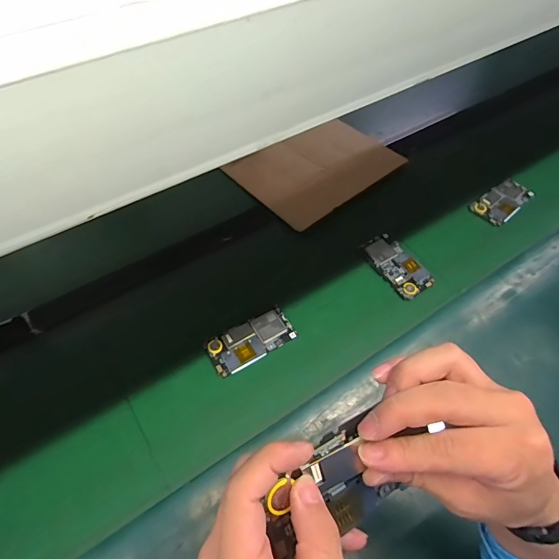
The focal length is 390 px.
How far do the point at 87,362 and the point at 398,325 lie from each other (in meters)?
0.469

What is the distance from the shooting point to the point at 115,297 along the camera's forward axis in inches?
25.20

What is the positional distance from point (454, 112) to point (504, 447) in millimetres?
957

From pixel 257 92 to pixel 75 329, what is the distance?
844mm

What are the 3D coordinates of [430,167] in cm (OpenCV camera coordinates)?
(43.6, -32.4, 113.7)

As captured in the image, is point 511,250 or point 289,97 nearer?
point 511,250

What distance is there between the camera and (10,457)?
0.493 m

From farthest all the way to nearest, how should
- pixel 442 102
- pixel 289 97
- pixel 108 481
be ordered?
pixel 289 97, pixel 442 102, pixel 108 481

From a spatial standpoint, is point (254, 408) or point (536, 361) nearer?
point (254, 408)

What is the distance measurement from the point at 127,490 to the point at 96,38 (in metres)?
0.865

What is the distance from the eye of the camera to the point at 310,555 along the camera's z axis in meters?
0.197

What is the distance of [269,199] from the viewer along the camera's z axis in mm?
722

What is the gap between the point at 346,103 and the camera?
102.2cm

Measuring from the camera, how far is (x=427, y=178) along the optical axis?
1.152 meters

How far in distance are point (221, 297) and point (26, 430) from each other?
1.085 feet

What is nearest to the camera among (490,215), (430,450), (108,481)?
(430,450)

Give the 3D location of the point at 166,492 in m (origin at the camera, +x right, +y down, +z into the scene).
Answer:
(-0.131, 0.247, 0.458)

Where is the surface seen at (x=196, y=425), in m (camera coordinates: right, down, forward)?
(-0.106, 0.186, 0.501)

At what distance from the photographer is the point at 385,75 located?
93.1cm

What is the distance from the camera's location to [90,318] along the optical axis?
61.4cm

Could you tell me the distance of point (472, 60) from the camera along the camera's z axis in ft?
2.678

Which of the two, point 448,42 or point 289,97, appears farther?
point 289,97

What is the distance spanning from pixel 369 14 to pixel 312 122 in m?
0.320
